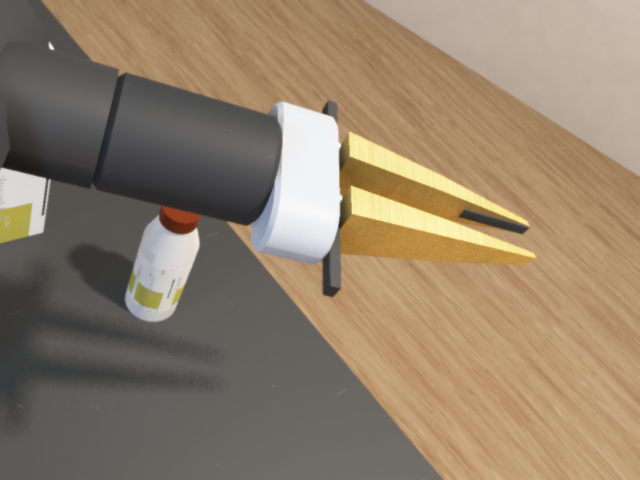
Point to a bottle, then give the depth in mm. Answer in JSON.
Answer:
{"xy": [163, 264], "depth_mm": 542}

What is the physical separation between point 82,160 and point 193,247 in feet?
0.815

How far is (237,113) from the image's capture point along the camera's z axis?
0.325 m

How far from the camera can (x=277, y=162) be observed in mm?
324

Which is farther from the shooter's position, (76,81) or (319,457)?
(319,457)

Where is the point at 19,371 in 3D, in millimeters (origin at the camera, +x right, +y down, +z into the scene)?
(-225, 99, 527)

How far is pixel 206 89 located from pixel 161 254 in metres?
1.498

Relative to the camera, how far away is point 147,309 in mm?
584

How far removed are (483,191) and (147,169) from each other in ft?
6.282

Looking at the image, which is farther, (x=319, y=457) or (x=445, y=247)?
(x=319, y=457)

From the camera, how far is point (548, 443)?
1.586 m

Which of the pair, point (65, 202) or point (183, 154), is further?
point (65, 202)

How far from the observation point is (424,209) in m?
0.390

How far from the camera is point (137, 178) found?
310 mm

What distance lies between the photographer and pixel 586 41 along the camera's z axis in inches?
93.79

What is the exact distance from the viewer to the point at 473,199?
0.387 metres

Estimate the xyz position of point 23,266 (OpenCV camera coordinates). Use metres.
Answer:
(-0.247, 0.022, 0.586)

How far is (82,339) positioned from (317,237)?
1.030ft
